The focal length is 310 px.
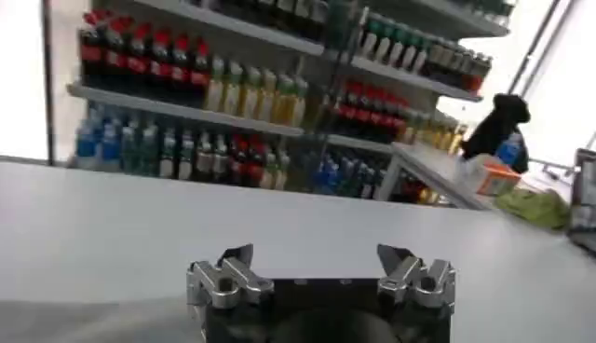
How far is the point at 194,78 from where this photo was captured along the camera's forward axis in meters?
1.176

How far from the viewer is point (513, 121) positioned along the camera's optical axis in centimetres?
144.5

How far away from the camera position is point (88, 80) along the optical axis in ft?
3.571

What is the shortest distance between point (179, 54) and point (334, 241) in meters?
0.977

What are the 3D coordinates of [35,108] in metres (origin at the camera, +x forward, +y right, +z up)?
(1.585, -1.368, 0.347)

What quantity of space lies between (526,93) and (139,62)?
111.04 inches

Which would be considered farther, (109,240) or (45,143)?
(45,143)

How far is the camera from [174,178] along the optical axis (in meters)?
1.312

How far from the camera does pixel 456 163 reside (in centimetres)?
137.4

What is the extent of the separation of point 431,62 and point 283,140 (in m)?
0.826

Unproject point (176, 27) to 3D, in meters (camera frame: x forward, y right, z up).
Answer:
(1.356, -0.544, 0.656)

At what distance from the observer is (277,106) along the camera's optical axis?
52.53 inches

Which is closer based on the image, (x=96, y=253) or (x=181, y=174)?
(x=96, y=253)

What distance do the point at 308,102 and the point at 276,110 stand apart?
5.99 inches

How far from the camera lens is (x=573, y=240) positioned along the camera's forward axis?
33.49 inches

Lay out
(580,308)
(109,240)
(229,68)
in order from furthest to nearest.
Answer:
(229,68), (580,308), (109,240)

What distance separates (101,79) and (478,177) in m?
1.377

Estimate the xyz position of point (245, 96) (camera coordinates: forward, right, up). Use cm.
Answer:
(127.1, -22.2, 32.6)

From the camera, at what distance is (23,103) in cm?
156.1

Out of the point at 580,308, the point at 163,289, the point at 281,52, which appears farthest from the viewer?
the point at 281,52

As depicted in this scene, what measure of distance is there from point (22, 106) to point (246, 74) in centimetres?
123.4

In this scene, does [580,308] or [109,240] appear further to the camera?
[580,308]

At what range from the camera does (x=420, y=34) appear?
1.419 m
